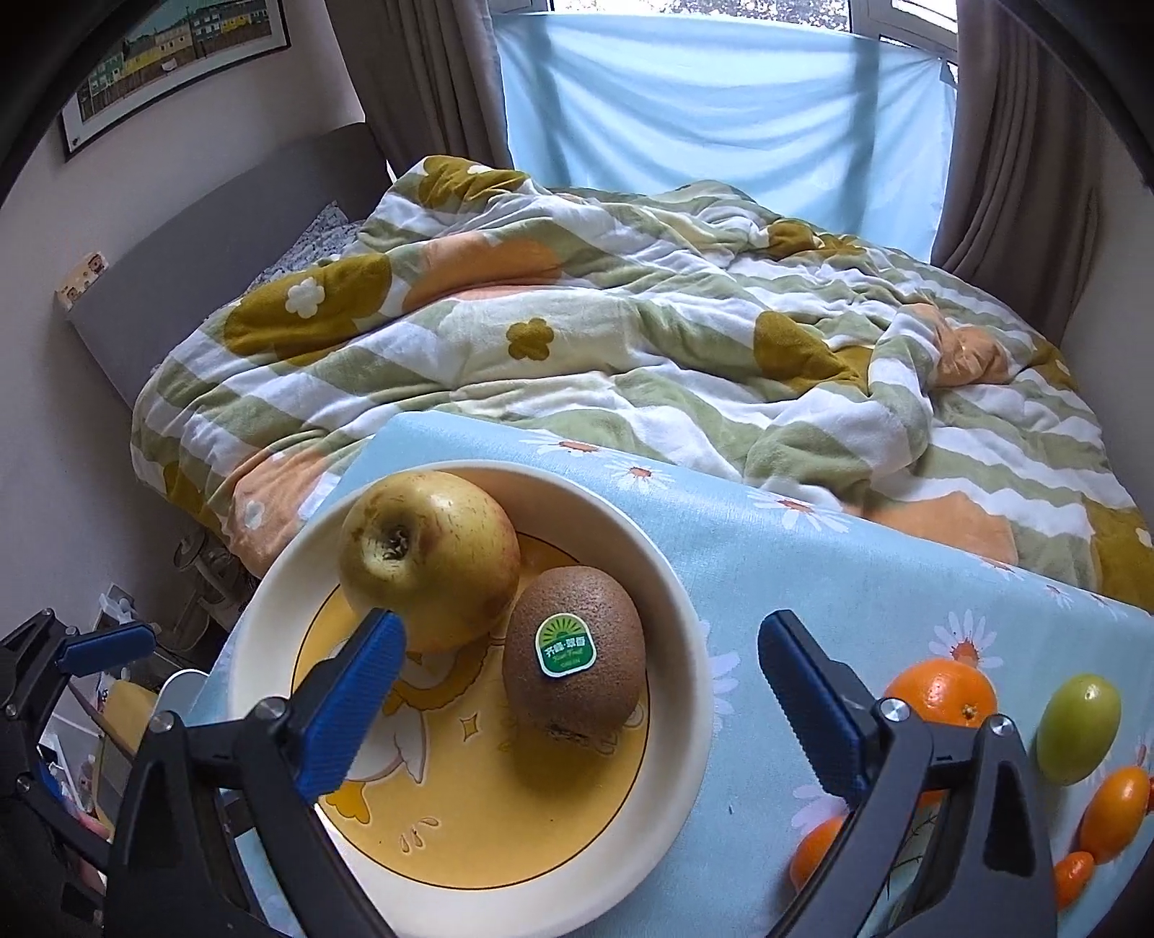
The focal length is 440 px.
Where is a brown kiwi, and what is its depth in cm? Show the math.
Pixel: (574, 654)
Edges: (504, 652), (644, 652)
Span in pixels = 644 - 504 = 140 px
Real span ≈ 4.6 cm
Depth = focal length · real span / span in pixels = 440 · 4.6 / 140 = 14.5 cm
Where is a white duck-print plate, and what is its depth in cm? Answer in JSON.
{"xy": [693, 650], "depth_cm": 13.5}
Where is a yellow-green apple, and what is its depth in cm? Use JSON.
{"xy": [430, 556], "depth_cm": 13.6}
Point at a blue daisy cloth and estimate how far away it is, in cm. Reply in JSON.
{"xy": [830, 571], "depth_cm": 18.0}
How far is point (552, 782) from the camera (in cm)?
13.7
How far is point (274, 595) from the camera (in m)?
0.17
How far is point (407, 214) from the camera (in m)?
0.76
